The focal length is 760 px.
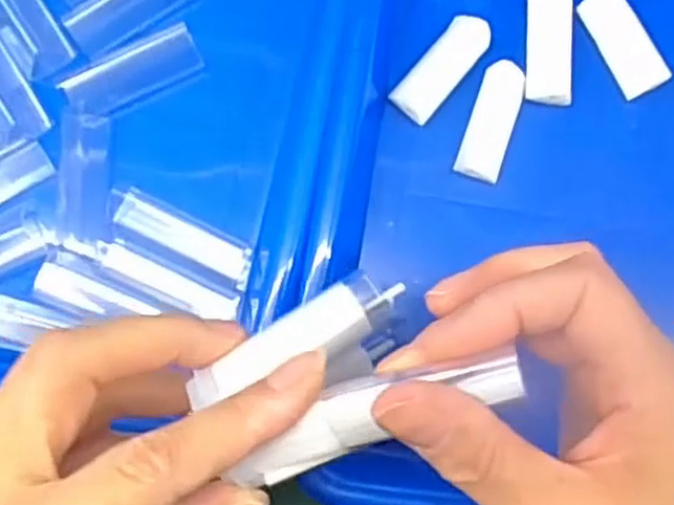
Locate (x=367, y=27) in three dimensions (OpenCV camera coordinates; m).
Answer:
(0.012, -0.085, 0.292)

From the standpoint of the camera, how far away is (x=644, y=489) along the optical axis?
0.191 metres

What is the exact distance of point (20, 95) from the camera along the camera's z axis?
1.016ft

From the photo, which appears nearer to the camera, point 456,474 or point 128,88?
point 456,474

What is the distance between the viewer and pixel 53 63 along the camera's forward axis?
0.312m

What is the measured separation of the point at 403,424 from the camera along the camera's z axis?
186mm

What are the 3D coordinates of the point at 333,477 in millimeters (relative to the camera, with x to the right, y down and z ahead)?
(-1, 80, 273)

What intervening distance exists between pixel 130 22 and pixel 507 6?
0.154 m

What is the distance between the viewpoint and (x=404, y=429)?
187mm

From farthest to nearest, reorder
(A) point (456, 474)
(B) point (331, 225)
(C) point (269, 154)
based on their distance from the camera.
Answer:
(C) point (269, 154) → (B) point (331, 225) → (A) point (456, 474)

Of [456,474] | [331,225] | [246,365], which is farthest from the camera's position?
[331,225]

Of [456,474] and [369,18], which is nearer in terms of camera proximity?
[456,474]

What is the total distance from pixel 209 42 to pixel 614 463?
22.7 centimetres

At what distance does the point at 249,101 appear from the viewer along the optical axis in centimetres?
31.9

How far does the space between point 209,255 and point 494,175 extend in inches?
4.66

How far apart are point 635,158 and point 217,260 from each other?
0.176 m

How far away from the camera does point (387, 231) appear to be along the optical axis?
310mm

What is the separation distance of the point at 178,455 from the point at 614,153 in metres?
0.215

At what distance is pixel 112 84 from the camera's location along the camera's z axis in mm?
315

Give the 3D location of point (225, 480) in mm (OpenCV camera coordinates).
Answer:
(-30, 62, 211)

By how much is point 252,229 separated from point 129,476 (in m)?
0.141

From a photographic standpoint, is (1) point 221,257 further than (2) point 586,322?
Yes

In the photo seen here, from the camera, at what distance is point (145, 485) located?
183 mm
